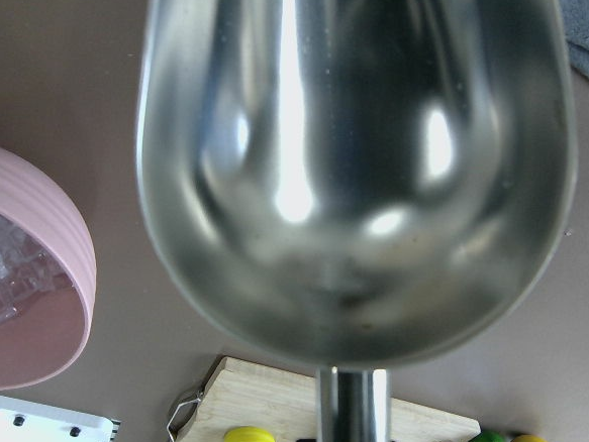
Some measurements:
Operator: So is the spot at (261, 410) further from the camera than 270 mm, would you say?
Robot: Yes.
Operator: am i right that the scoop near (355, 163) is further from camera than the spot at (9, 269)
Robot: No.
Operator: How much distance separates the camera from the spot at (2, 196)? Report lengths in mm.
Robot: 261 mm.
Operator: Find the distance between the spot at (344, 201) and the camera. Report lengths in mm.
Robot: 147 mm.
